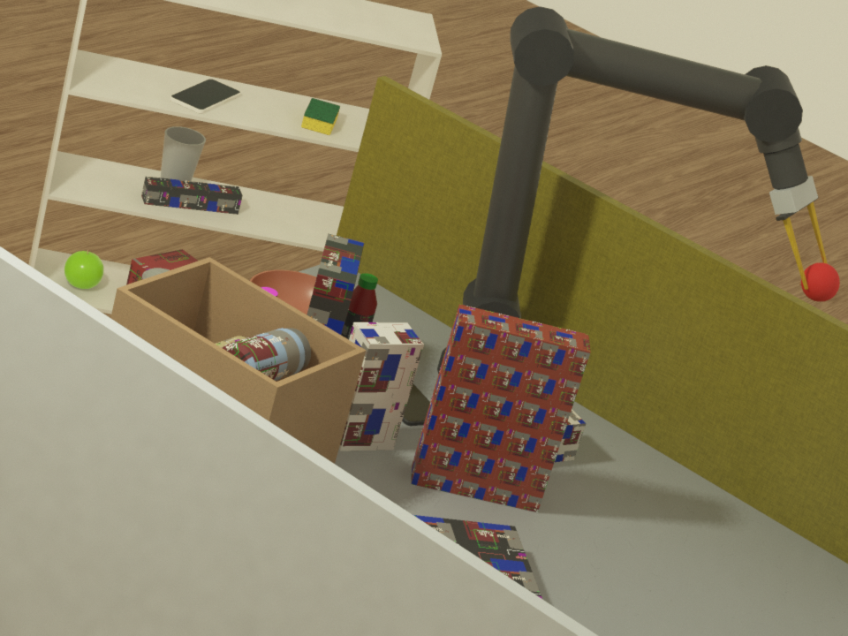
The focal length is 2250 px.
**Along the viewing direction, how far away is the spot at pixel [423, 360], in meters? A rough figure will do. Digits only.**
3.7

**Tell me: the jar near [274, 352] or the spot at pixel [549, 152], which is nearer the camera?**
jar near [274, 352]

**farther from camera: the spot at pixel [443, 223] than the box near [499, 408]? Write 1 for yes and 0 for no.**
1

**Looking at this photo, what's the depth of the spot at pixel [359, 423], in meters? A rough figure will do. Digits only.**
3.3

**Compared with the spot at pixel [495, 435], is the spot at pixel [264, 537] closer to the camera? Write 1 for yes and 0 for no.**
1

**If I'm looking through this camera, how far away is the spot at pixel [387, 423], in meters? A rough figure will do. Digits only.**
3.4

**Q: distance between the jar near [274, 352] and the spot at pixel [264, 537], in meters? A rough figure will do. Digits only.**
0.5

